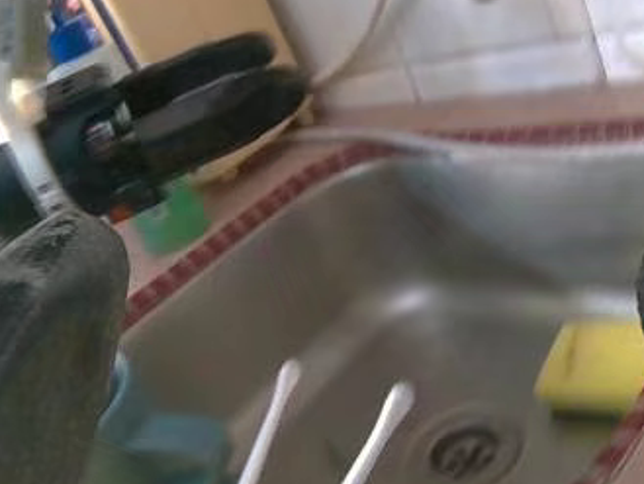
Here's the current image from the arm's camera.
1. distance from camera to point [441, 475]?
Approximately 55.0 centimetres.
2. how far is point [81, 53] from point [457, 181] in real life
I'd say 31.3 centimetres.
3. what is distance of point [153, 14] to the camera
The camera is 67.6 centimetres from point [153, 14].
4. How far away does point [347, 202] sit from the point where this was shot?
Maybe 68.8 centimetres.
5. Find the distance between point [457, 181] and the camera.
61.6 centimetres, roughly.
6. how far point [521, 85] from point [554, 132]
roughly 10.0 centimetres
